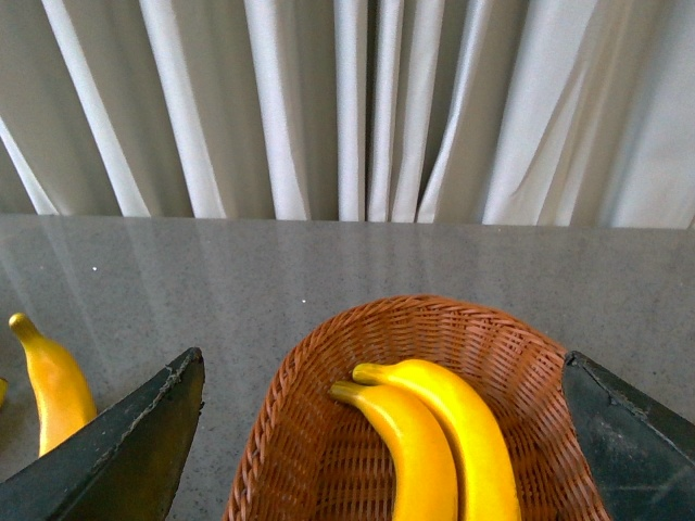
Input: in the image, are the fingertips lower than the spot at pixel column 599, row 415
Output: no
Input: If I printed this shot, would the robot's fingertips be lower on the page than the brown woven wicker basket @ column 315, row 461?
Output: no
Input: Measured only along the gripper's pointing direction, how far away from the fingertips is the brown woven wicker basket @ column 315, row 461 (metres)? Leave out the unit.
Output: 0.123
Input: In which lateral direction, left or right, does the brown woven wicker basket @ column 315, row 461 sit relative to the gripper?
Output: left
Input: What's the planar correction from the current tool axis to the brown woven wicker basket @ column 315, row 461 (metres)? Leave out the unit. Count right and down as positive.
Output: (-0.032, 0.209)
